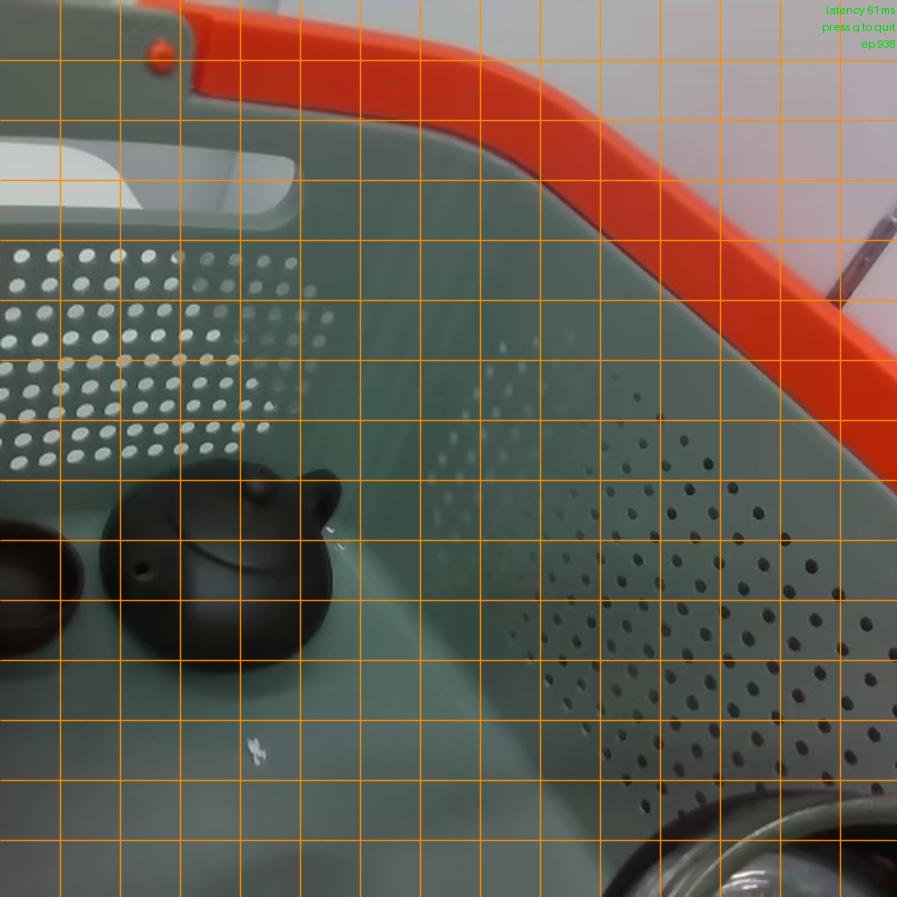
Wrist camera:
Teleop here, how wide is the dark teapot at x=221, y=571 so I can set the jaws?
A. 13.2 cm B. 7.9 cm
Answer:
B
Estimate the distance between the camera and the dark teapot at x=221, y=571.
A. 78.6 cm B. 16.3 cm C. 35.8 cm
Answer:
C
